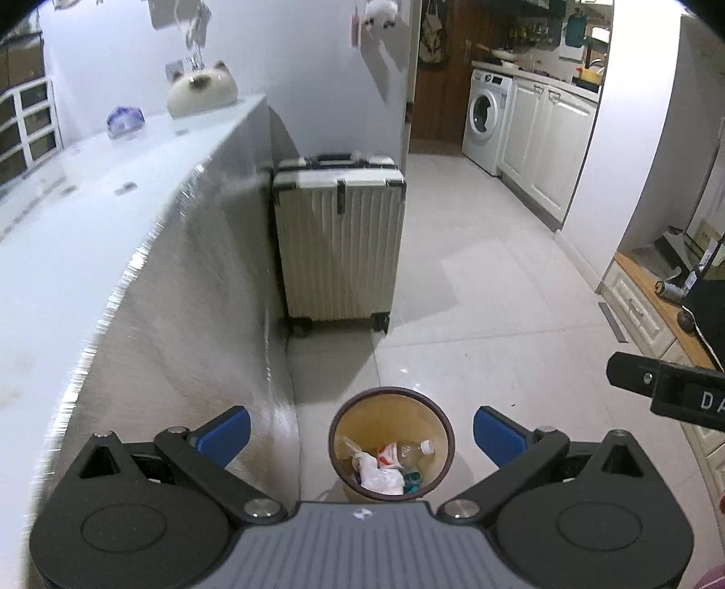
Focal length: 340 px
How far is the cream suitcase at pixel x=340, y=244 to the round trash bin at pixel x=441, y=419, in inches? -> 20.7 in
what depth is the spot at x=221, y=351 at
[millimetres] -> 360 mm
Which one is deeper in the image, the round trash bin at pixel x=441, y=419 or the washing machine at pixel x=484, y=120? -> the washing machine
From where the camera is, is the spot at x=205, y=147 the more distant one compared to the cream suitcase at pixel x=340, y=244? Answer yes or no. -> no
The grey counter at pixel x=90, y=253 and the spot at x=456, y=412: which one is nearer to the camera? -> the grey counter at pixel x=90, y=253
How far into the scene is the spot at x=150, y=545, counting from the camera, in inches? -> 1.7 in
